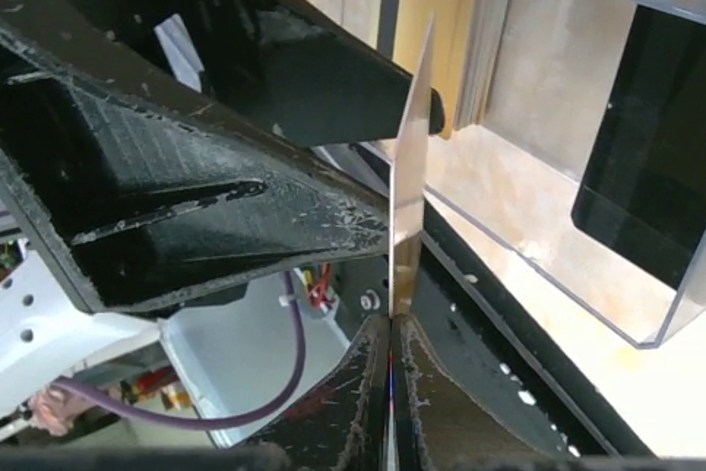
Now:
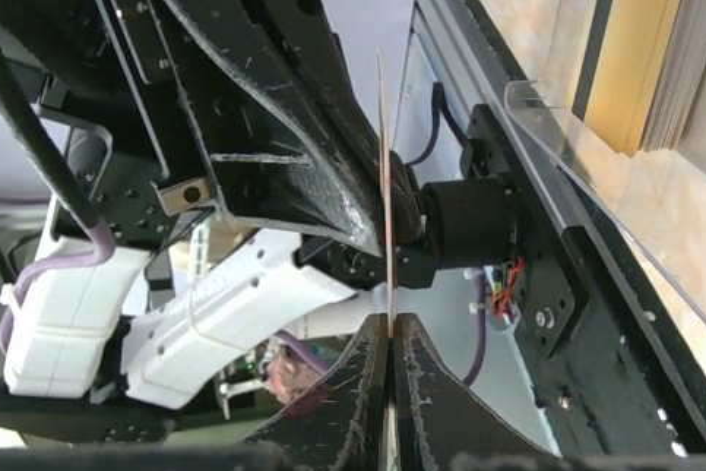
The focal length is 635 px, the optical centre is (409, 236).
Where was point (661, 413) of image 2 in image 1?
[503, 367]
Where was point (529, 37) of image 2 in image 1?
hidden
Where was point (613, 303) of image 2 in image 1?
[436, 273]
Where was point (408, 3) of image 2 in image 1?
out of view
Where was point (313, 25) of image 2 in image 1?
moved
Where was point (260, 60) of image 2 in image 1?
moved
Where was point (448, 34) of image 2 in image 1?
hidden
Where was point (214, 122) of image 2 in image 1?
moved
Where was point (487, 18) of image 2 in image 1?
out of view
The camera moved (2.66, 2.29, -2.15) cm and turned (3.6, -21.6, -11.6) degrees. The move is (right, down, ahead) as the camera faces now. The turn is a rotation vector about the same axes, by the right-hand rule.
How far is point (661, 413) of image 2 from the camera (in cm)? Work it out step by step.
Match in image 1: (503, 367)
Lens distortion: small
With the camera's turn undone = (503, 367) rotated by (-3.6, 21.6, 11.6) degrees = (739, 476)
Parallax in x = 739 - 661 = 78 px
Pixels from centre = 739 - 409 = 330 px
Depth = (focal length · move right - pixels from centre · move ahead) / parallax = (635 · 2.66 - 330 · (-2.15)) / 78 = (1689.1 - (-709.5)) / 78 = 2398.6 / 78 = 30.8 cm
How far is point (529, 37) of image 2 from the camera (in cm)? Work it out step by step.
Match in image 1: hidden, so can't triangulate
Estimated depth ≈ 42.1 cm
